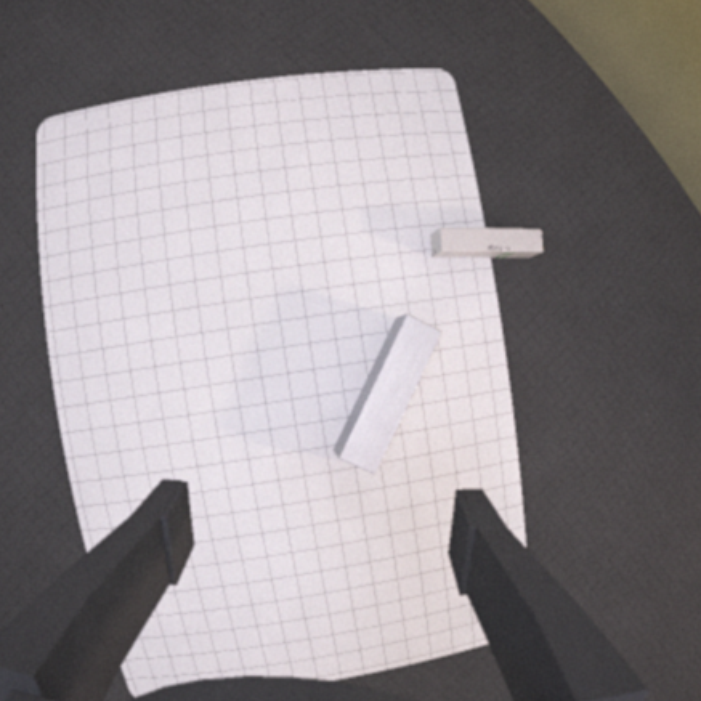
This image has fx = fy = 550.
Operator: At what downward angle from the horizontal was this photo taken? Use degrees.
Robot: 82°
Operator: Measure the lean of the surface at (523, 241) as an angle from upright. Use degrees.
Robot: 90°
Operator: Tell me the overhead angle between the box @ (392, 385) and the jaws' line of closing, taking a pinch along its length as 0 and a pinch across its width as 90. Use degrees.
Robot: 66°
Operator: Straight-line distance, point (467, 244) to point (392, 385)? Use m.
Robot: 0.137 meters
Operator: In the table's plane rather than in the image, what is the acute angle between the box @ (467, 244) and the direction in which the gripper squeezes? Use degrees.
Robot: 5°
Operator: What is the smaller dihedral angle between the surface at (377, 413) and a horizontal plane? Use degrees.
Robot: 0°
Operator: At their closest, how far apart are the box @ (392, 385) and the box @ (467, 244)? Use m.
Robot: 0.063 meters
